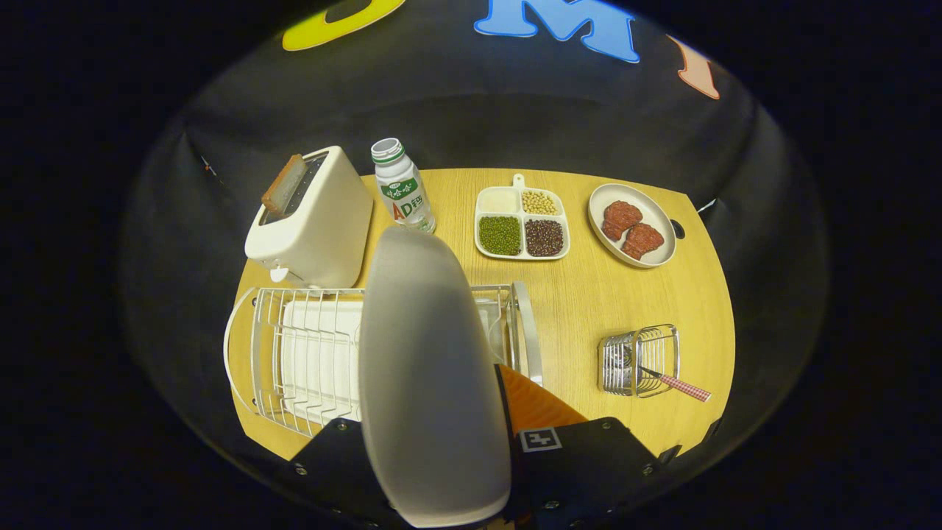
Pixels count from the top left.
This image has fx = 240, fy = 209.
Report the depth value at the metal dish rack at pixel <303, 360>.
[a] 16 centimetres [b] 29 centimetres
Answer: [b]
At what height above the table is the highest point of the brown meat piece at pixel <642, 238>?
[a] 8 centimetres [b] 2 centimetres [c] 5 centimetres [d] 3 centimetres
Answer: [b]
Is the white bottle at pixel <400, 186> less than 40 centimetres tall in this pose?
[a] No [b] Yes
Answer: [b]
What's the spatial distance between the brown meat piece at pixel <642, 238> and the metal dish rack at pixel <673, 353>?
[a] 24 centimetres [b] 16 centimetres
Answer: [a]
